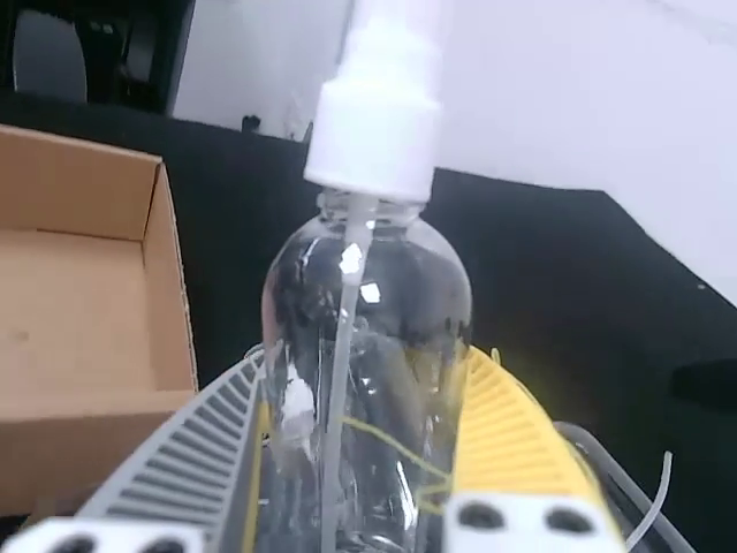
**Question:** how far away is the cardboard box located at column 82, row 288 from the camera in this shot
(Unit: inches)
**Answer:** around 10.3 inches

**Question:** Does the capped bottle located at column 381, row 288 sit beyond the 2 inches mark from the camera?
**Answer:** yes

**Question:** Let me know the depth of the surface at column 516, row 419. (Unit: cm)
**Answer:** around 9.6 centimeters

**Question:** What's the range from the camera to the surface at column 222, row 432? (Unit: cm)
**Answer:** around 9.4 centimeters

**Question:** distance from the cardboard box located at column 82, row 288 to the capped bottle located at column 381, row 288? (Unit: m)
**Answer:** around 0.223 meters

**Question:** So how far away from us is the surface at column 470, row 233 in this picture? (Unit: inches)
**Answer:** around 18.4 inches

